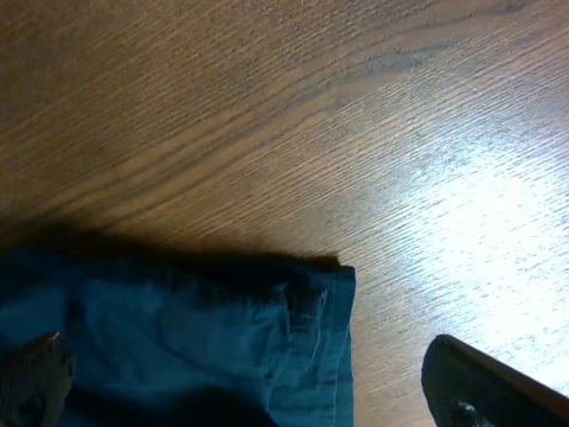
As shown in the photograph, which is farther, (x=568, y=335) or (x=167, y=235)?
(x=568, y=335)

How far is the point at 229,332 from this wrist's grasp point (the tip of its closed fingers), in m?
0.09

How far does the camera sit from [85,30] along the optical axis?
0.17 meters

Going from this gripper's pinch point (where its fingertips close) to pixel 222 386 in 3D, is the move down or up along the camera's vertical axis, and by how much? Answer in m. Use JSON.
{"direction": "down", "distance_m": 0.058}

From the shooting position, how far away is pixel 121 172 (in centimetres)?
19.4

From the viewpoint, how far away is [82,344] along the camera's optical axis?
17.8 cm

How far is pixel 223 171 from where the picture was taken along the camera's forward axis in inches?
7.94

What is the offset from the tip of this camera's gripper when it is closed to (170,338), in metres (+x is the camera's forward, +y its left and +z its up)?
(0.086, 0.046, -0.026)

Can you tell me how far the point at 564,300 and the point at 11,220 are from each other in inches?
13.16

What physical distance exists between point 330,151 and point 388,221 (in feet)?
0.18

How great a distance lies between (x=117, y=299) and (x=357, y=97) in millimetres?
154

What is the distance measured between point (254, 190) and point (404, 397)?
18.1 cm

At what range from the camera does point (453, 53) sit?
0.650 feet

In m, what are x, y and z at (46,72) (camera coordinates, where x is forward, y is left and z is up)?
(0.174, 0.115, 0.068)

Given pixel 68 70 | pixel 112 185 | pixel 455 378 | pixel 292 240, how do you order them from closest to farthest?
pixel 455 378, pixel 68 70, pixel 112 185, pixel 292 240

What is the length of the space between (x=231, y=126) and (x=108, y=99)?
6.2cm

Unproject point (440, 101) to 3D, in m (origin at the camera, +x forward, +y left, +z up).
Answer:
(0.205, -0.079, 0.058)

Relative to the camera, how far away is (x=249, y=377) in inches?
7.93

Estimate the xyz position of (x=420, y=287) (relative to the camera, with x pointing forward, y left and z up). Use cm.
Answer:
(24.2, -8.1, -4.5)

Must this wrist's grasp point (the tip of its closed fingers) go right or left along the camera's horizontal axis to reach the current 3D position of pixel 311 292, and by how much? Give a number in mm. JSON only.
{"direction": "right", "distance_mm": 23}

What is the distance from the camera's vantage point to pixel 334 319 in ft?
0.75

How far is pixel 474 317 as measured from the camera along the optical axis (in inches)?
10.03

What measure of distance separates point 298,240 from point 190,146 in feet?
0.26

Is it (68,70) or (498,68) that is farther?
(498,68)

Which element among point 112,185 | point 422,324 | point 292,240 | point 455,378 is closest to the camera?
point 455,378

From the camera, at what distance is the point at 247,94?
0.19 m
